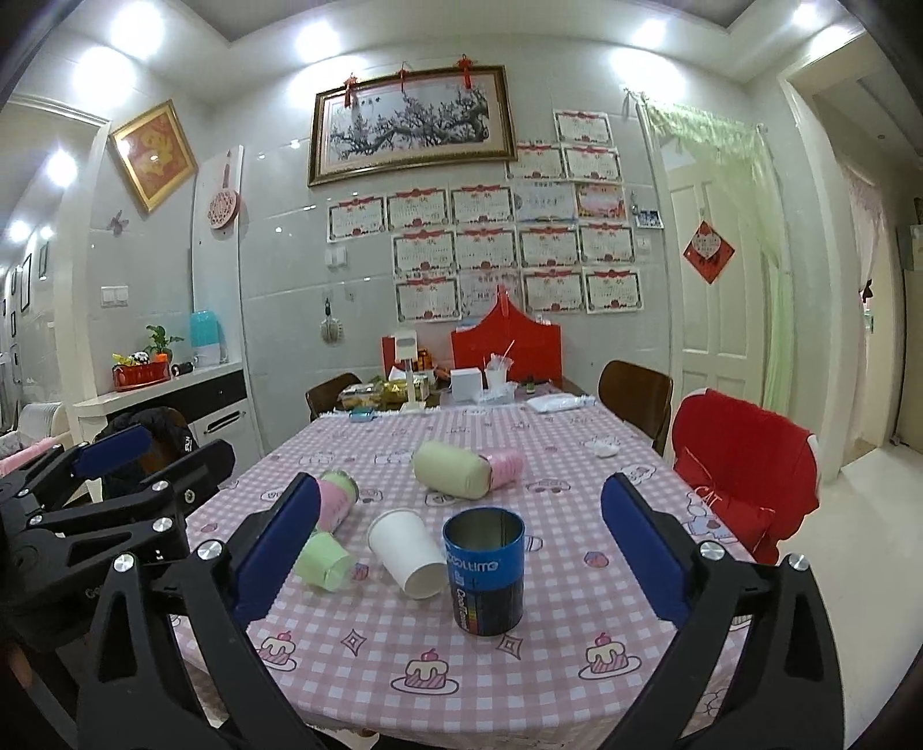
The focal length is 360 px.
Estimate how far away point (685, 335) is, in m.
2.136
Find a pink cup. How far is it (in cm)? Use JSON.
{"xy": [507, 462], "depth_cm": 54.3}
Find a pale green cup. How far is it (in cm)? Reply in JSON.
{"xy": [325, 566], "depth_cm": 31.0}
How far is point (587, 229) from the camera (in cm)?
140.2
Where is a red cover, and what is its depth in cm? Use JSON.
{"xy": [757, 454], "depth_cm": 47.6}
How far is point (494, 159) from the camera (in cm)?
135.8
